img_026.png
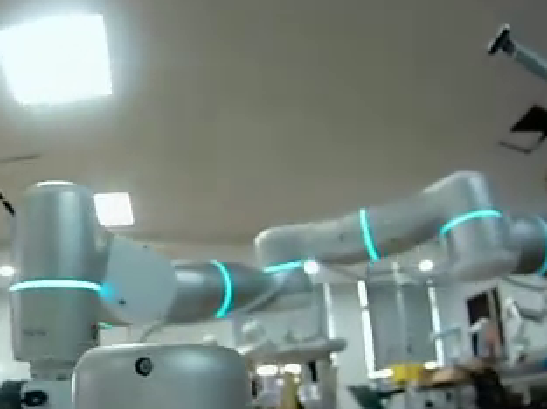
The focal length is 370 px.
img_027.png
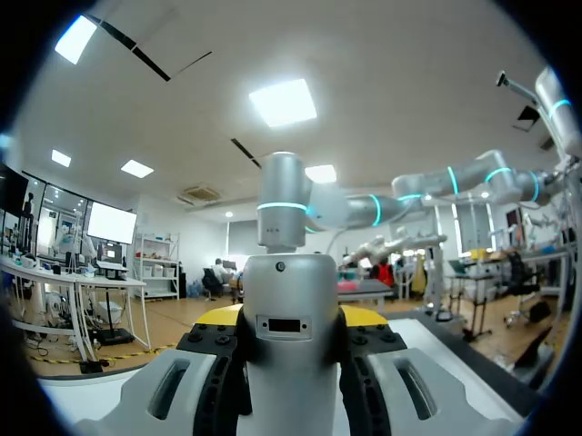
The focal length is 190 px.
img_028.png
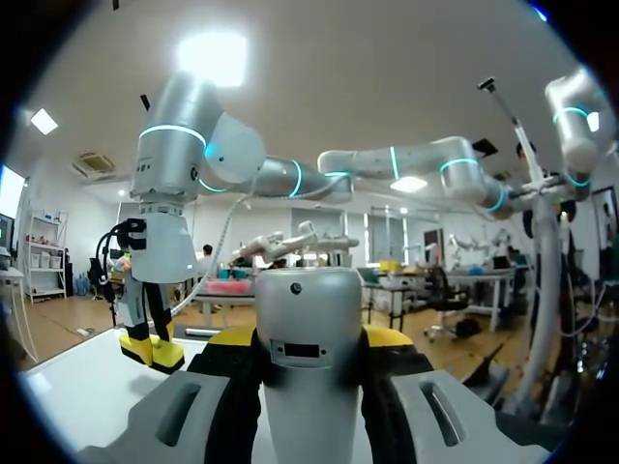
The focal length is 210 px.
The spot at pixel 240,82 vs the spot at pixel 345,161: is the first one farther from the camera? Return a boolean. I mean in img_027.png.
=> false
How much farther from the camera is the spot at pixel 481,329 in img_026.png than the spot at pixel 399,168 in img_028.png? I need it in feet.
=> 13.3
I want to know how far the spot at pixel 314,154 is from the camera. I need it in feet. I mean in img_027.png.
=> 9.4
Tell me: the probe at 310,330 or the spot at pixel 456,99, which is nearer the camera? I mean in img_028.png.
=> probe at 310,330
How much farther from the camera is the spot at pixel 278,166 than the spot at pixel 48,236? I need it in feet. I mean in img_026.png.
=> 9.1
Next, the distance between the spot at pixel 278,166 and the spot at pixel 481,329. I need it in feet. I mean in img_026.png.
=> 12.8
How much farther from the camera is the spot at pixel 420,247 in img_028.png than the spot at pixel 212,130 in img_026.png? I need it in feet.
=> 7.7
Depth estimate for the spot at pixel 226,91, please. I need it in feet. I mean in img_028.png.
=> 5.2
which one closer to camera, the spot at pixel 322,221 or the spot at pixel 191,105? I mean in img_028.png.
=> spot at pixel 191,105
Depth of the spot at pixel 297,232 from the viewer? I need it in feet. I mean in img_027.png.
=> 1.2
